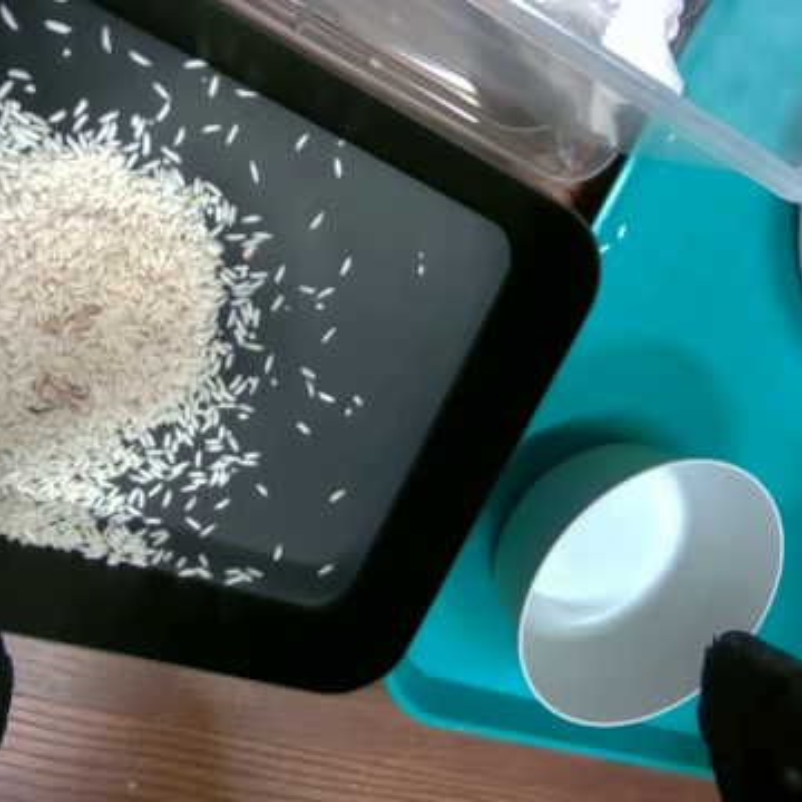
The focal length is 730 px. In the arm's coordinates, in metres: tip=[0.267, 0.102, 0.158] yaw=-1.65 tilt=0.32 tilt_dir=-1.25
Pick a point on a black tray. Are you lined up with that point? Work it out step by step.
Black tray: pixel (448, 346)
Spot straight below the gripper: (211, 347)
Gap right in the picture: about 0.088 m
Gap up in the picture: about -0.006 m
Picture right, in the arm's axes = (cos(yaw), sin(yaw)) = (cos(-1.65), sin(-1.65)) = (-0.079, -0.997)
Picture up, in the arm's axes = (-sin(yaw), cos(yaw)) = (0.997, -0.079)
Move = gap right * picture right + gap up * picture up = 0.088 * (-0.079, -0.997) + (-0.006) * (0.997, -0.079) = (-0.013, -0.087) m
Goal = tip + move = (0.267, 0.102) + (-0.013, -0.087) = (0.254, 0.015) m
Length of the move = sqrt((-0.013)^2 + (-0.087)^2) = 0.088 m
Lined up (within 0.02 m)? 0.088 >= 0.02, so no
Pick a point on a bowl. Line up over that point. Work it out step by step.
Bowl: pixel (640, 535)
Spot straight below the gripper: (211, 347)
Gap right in the picture: about 0.186 m
Gap up in the picture: about -0.100 m
Picture right, in the arm's axes = (cos(yaw), sin(yaw)) = (cos(-1.65), sin(-1.65)) = (-0.079, -0.997)
Picture up, in the arm's axes = (-sin(yaw), cos(yaw)) = (0.997, -0.079)
Move = gap right * picture right + gap up * picture up = 0.186 * (-0.079, -0.997) + (-0.100) * (0.997, -0.079) = (-0.114, -0.178) m
Goal = tip + move = (0.267, 0.102) + (-0.114, -0.178) = (0.153, -0.076) m
Length of the move = sqrt((-0.114)^2 + (-0.178)^2) = 0.211 m
Lined up before moving (within 0.02 m)? 0.211 >= 0.02, so no
